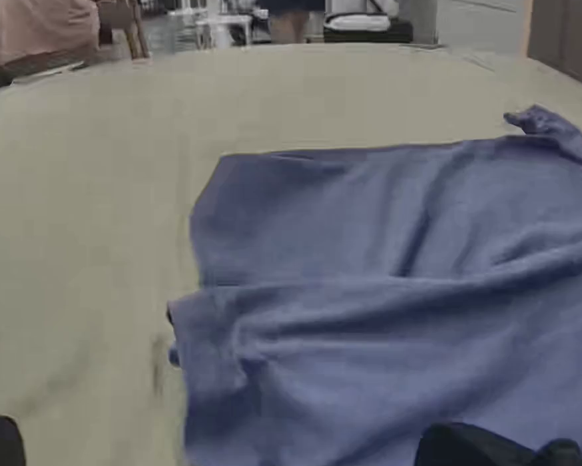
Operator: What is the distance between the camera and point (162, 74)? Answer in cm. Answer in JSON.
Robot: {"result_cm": 68.4}
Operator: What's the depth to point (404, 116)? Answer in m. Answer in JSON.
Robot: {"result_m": 0.485}
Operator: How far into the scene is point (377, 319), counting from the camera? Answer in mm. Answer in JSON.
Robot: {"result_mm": 193}
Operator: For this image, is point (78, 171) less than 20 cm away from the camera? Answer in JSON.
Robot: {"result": false}
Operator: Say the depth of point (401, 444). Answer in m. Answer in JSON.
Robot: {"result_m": 0.152}
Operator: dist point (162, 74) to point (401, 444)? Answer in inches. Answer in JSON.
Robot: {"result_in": 29.0}
